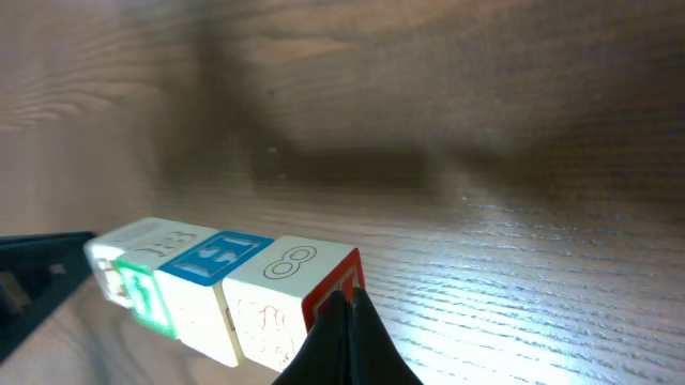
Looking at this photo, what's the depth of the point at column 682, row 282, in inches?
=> 4.4 inches.
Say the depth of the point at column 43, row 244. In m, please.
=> 0.149 meters.
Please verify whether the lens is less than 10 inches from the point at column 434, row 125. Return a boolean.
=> True
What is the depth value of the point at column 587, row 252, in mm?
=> 125 millimeters.
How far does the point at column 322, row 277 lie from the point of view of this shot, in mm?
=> 96 millimeters.
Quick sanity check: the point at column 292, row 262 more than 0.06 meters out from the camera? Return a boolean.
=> True
